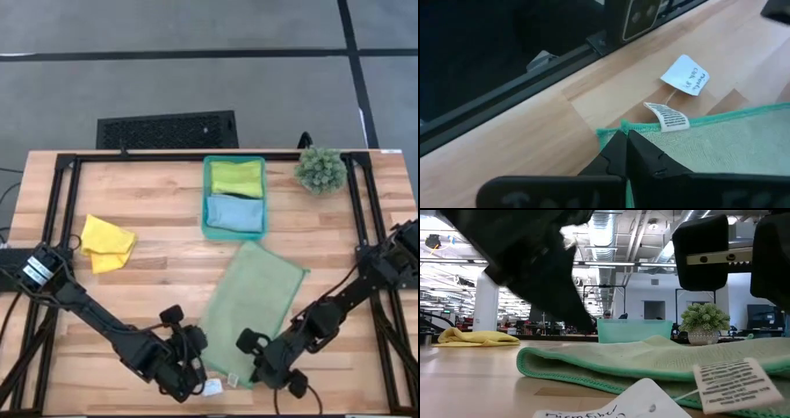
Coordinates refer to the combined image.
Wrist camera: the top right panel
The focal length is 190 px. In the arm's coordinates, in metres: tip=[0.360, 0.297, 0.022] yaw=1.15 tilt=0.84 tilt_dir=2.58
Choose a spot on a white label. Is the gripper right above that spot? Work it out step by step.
White label: at (667, 115)
Where the gripper would land: (613, 149)
Error right in the picture ~ 0.040 m
Error up in the picture ~ 0.025 m
Picture right, in the arm's axes = (cos(yaw), sin(yaw)) = (cos(1.15), sin(1.15)) = (0.408, 0.913)
Picture up, in the arm's axes = (-sin(yaw), cos(yaw)) = (-0.913, 0.408)
Move = error right * picture right + error up * picture up = 0.040 * (0.408, 0.913) + 0.025 * (-0.913, 0.408) = (-0.007, 0.047) m
New position = tip + move = (0.360, 0.297) + (-0.007, 0.047) = (0.353, 0.344) m
Length of the move = sqrt((-0.007)**2 + 0.047**2) = 0.048 m
Lined up (within 0.02 m)? 0.048 >= 0.02, so no
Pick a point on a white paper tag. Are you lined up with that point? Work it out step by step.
White paper tag: at (685, 73)
Where the gripper would land: (613, 149)
Error right in the picture ~ 0.069 m
Error up in the picture ~ 0.073 m
Picture right, in the arm's axes = (cos(yaw), sin(yaw)) = (cos(1.15), sin(1.15)) = (0.408, 0.913)
Picture up, in the arm's axes = (-sin(yaw), cos(yaw)) = (-0.913, 0.408)
Move = error right * picture right + error up * picture up = 0.069 * (0.408, 0.913) + 0.073 * (-0.913, 0.408) = (-0.038, 0.093) m
New position = tip + move = (0.360, 0.297) + (-0.038, 0.093) = (0.322, 0.390) m
Length of the move = sqrt((-0.038)**2 + 0.093**2) = 0.100 m
Lined up (within 0.02 m)? 0.100 >= 0.02, so no
